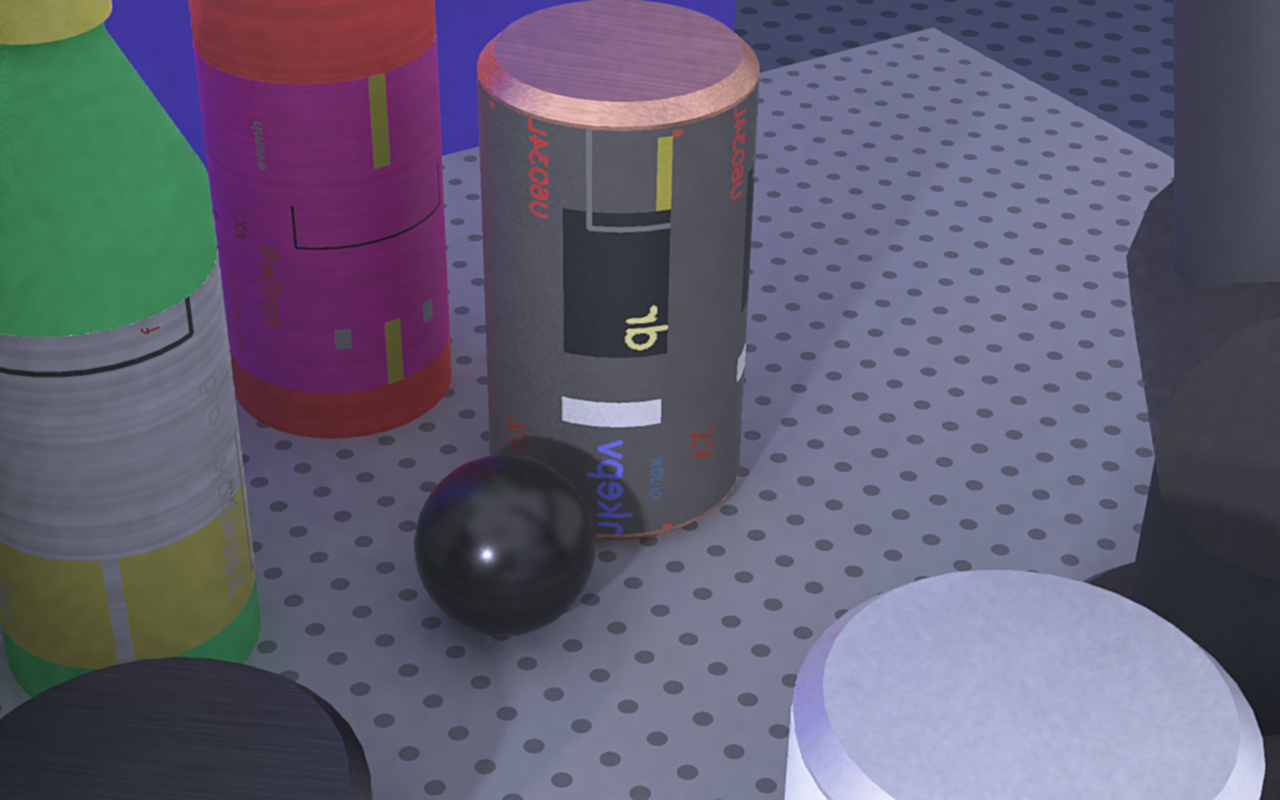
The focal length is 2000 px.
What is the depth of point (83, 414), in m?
0.406
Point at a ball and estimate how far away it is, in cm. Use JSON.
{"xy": [504, 545], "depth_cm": 45.0}
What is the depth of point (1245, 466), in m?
0.355
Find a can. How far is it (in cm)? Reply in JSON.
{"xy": [619, 253], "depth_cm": 45.7}
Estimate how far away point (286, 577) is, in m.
0.494
